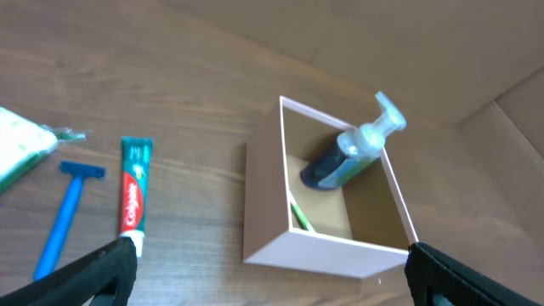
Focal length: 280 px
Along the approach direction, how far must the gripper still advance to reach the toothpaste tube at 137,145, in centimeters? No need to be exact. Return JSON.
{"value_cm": 22}
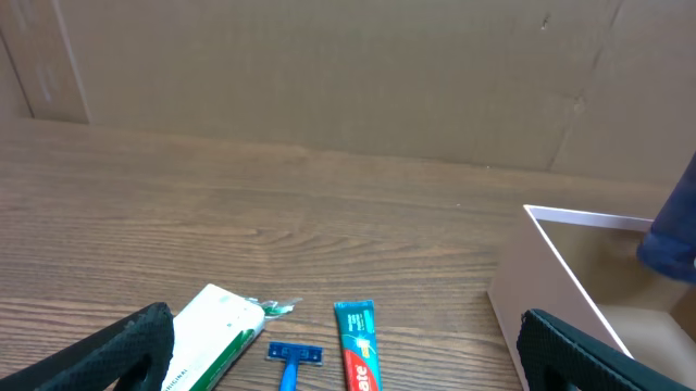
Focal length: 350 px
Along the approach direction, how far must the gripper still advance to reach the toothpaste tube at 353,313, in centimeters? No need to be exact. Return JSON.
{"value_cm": 15}
